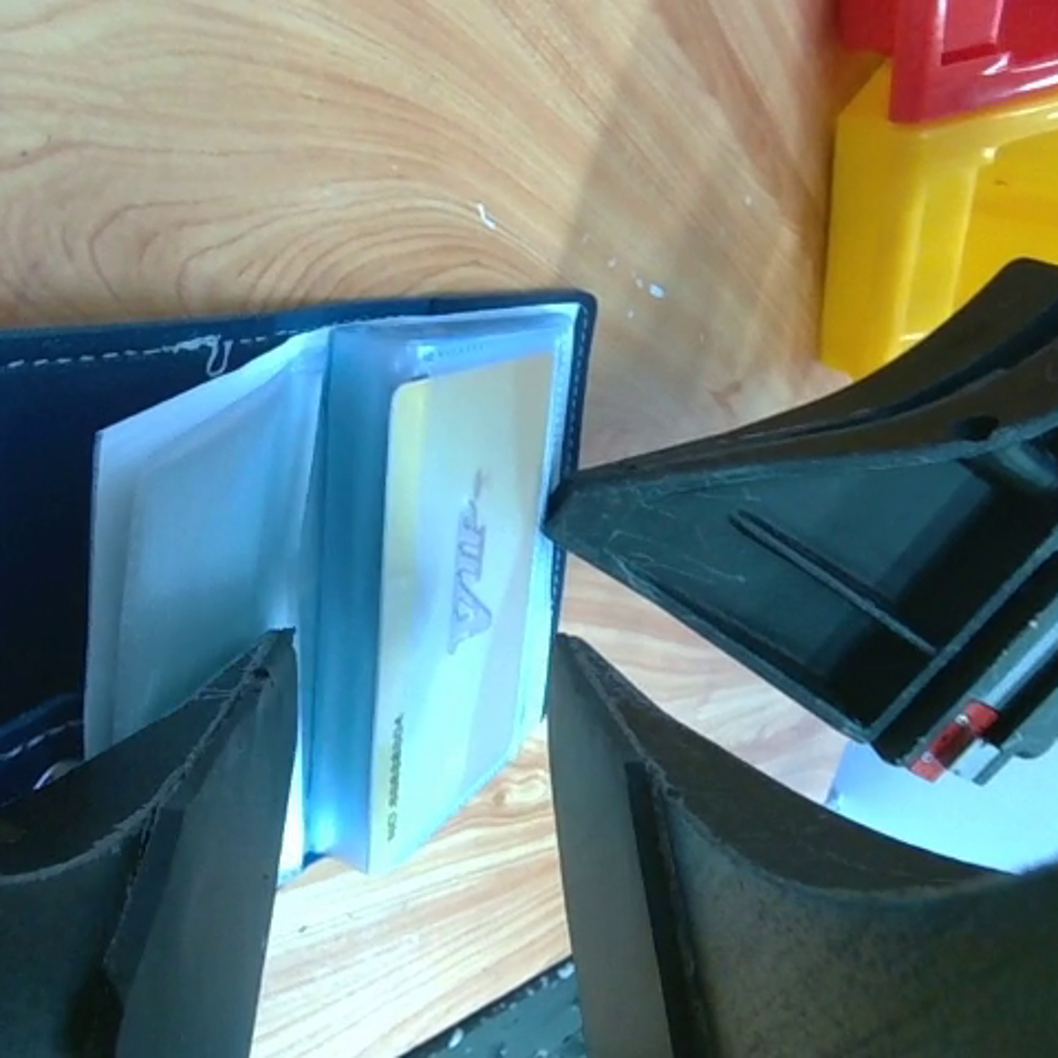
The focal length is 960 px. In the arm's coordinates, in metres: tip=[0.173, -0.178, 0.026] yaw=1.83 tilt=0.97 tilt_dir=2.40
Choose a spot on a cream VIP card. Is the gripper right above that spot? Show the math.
Cream VIP card: pixel (459, 596)
Where the gripper would land: (400, 641)
Offset right in the picture ≈ 0.019 m
Offset up in the picture ≈ 0.000 m
Picture right, in the arm's axes = (cos(yaw), sin(yaw)) = (cos(1.83), sin(1.83)) = (-0.256, 0.967)
Picture up, in the arm's axes = (-sin(yaw), cos(yaw)) = (-0.967, -0.256)
Move = offset right · picture right + offset up · picture up = 0.019 · (-0.256, 0.967) + 0.000 · (-0.967, -0.256) = (-0.005, 0.018) m
New position = tip + move = (0.173, -0.178) + (-0.005, 0.018) = (0.168, -0.160) m
Distance to move = √((-0.005)² + 0.018²) = 0.019 m
Lined up (within 0.02 m)? 0.019 < 0.02, so yes
